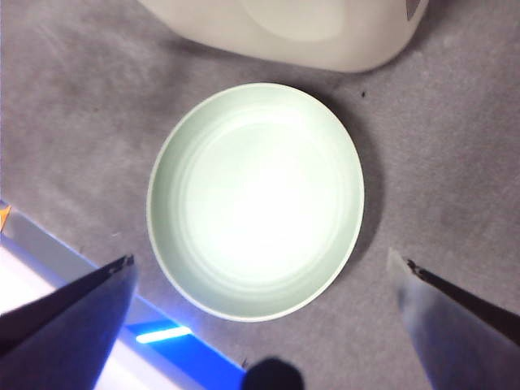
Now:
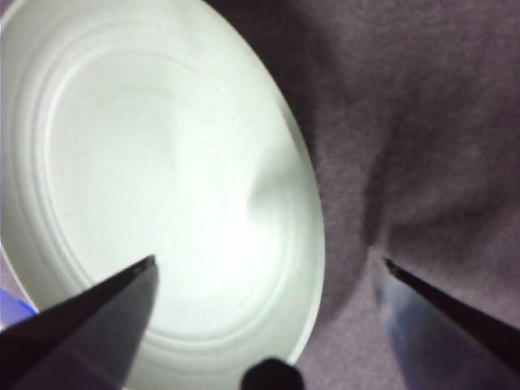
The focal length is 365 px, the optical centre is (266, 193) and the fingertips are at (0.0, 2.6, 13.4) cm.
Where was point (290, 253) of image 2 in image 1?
[336, 231]
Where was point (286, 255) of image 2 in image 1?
[333, 233]
